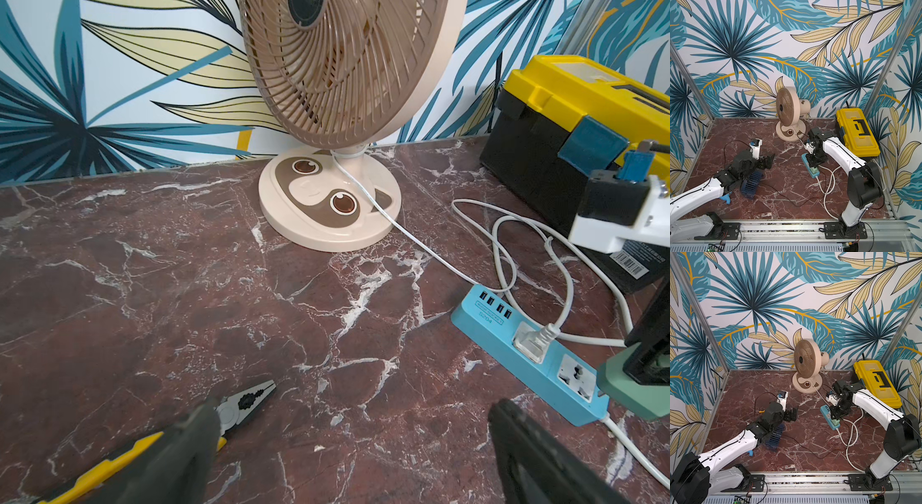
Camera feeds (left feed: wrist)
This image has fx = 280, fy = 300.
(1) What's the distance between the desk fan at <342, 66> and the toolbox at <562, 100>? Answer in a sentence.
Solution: Measured point to point, the desk fan at <342, 66> and the toolbox at <562, 100> are 355 mm apart.
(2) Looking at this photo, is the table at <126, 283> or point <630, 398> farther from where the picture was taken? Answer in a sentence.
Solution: Of the two, the table at <126, 283> and point <630, 398>, the farther is the table at <126, 283>.
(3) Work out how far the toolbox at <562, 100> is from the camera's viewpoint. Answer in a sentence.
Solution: The estimated depth of the toolbox at <562, 100> from the camera is 386 mm.
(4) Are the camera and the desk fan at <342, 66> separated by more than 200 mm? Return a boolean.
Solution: True
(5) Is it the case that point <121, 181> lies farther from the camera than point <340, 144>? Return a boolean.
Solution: True
